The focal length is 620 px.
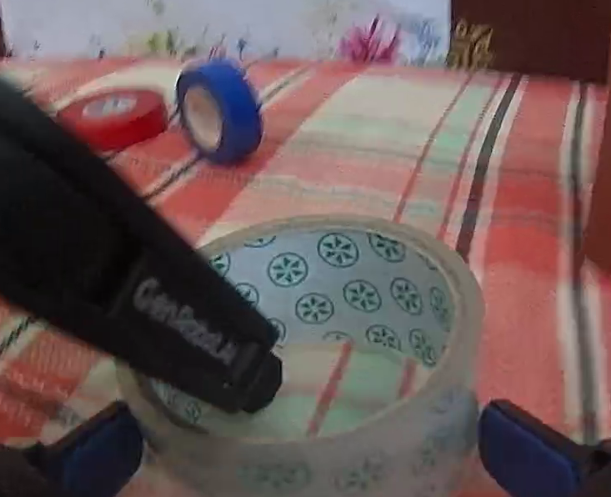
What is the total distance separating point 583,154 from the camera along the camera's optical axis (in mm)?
285

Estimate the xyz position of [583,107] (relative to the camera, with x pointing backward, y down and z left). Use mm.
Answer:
(-336, -84, -164)

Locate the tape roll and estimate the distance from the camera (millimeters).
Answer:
(345,474), 103 millimeters

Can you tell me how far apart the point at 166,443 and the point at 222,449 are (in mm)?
14

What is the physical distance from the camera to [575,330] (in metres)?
0.174

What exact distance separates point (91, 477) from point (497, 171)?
0.221 meters

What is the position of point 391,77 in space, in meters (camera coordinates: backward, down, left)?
(-0.393, -0.112, -0.056)

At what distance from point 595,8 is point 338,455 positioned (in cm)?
41.1

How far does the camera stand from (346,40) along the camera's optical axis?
472 millimetres

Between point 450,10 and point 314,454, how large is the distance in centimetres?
40.9

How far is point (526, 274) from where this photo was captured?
7.92 inches

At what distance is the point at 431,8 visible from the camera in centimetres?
43.7

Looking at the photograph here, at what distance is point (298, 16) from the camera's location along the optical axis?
47.6cm

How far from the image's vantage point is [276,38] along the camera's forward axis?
49.2cm

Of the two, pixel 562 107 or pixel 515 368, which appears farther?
pixel 562 107

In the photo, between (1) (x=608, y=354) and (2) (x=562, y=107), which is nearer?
(1) (x=608, y=354)

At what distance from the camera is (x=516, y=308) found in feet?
0.609
